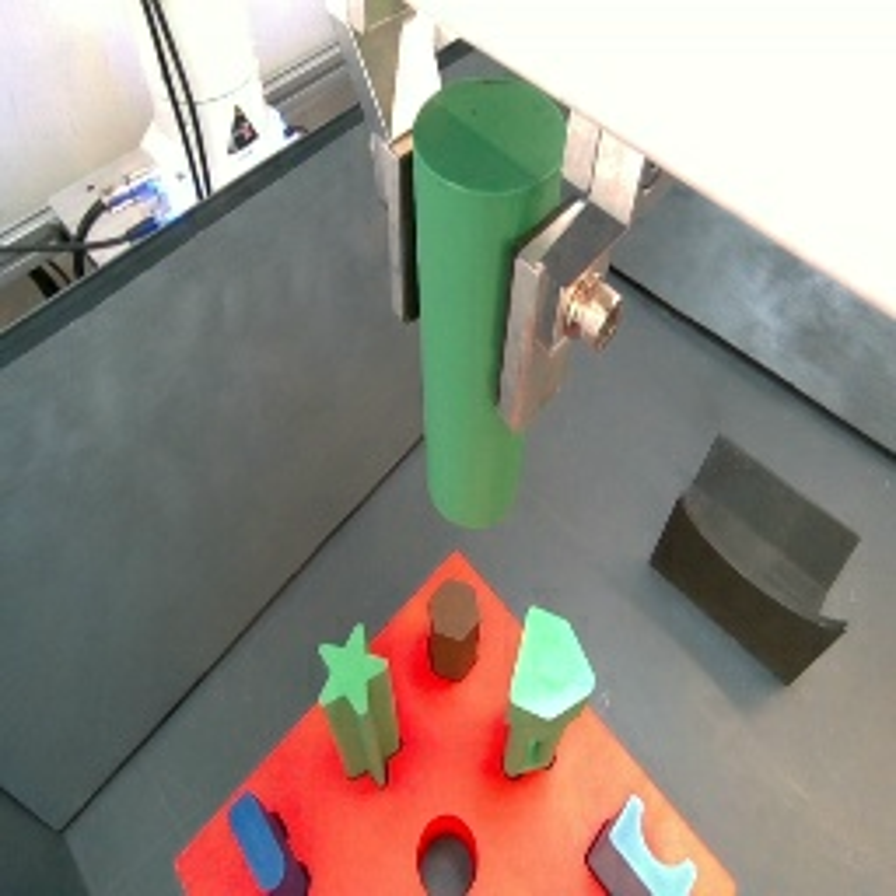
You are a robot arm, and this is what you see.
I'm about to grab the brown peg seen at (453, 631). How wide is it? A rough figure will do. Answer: 3 centimeters
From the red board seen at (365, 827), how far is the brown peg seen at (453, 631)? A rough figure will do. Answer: 10 centimeters
